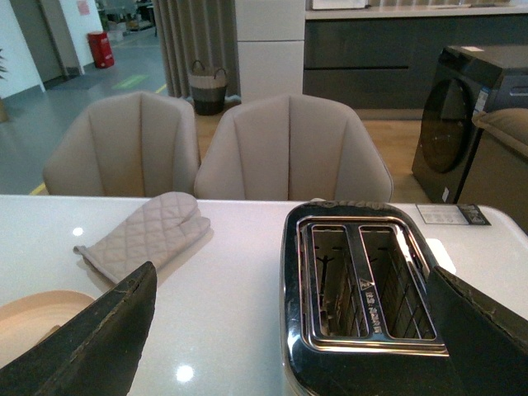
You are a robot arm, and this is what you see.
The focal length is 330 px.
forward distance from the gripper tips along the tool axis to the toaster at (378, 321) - 4.3in
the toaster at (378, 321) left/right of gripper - Right
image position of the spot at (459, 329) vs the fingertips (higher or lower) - Lower
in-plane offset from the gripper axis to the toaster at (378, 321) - Right 3.4in, then down 6.0in
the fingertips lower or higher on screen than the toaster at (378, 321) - Higher
